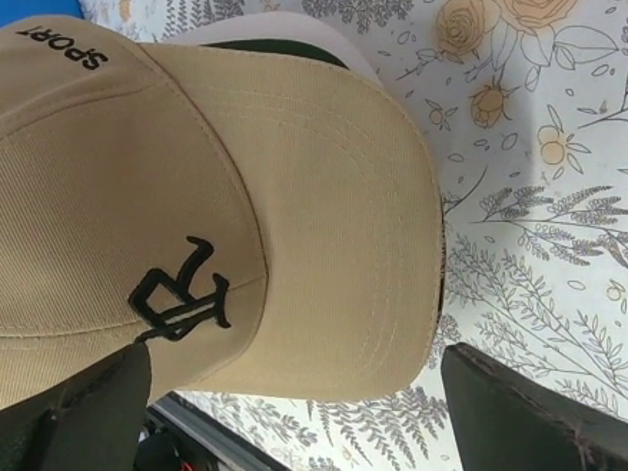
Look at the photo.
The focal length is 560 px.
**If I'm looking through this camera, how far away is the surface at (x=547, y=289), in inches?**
About 10.7 inches.

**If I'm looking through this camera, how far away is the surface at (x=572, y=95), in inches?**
About 9.5 inches.

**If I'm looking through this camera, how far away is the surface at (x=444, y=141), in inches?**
About 11.6 inches.

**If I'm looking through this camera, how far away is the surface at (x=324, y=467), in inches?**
About 18.3 inches.

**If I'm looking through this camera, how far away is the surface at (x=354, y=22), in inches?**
About 12.5 inches.

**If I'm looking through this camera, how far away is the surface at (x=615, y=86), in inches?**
About 9.0 inches.

